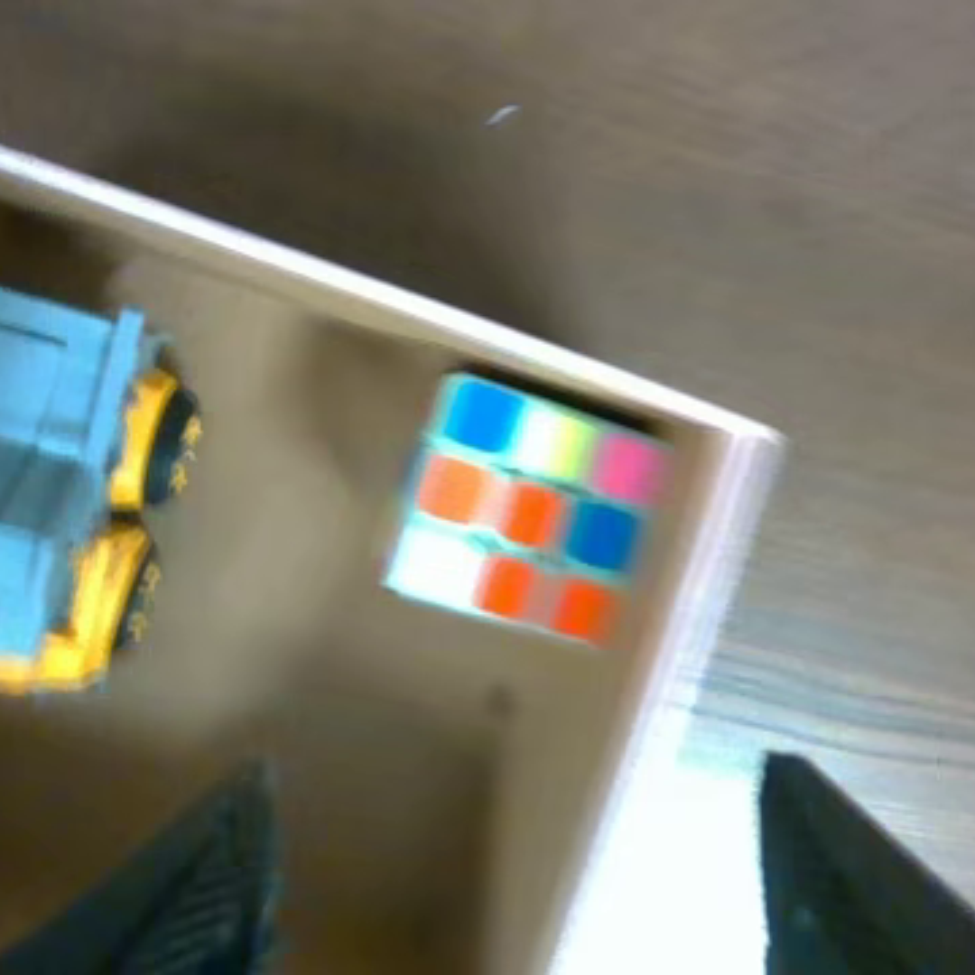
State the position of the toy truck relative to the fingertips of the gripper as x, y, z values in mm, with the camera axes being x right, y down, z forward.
(-100, -45, 97)
